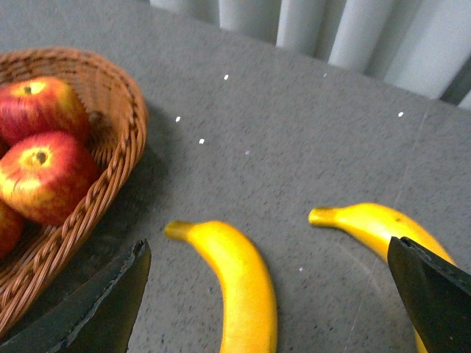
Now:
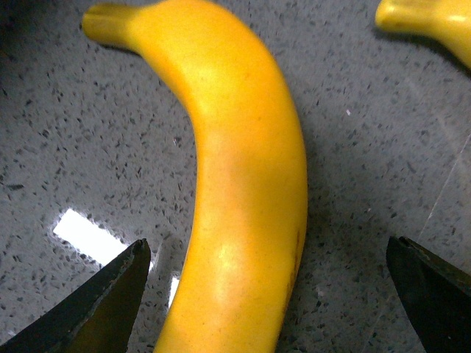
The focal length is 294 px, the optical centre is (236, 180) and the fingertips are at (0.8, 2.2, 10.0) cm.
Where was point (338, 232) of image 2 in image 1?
[300, 341]
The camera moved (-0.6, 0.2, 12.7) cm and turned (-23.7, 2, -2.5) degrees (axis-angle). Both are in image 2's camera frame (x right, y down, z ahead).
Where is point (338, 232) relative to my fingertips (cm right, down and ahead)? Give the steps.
Match in image 1: (300, 341)
Lens distortion: small
Corrected for the turn = (300, 341) rotated by (23.7, -2, 2.5) degrees = (278, 207)
Parallax in x = 278 - 338 = -60 px
Pixels from centre = 278 - 236 = 42 px
Depth = (focal length * move right - pixels from centre * move ahead) / parallax = (294 * (-0.6) - 42 * 12.7) / (-60) = (-176.4 - 533.4) / (-60) = -709.8 / (-60) = 11.8 cm
Right of the camera = (x - centre x) * depth / focal length = (338 - 236) * 11.8 / 294 = 4.1 cm
Down from the camera = (y - centre y) * depth / focal length = (232 - 180) * 11.8 / 294 = 2.1 cm
Offset = (right, down, depth) - fingertips = (4.1, 2.1, 11.8) - (0.8, 2.2, 10.0) = (3.3, -0.1, 1.8) cm
Would the fingertips close on that exact spot? no
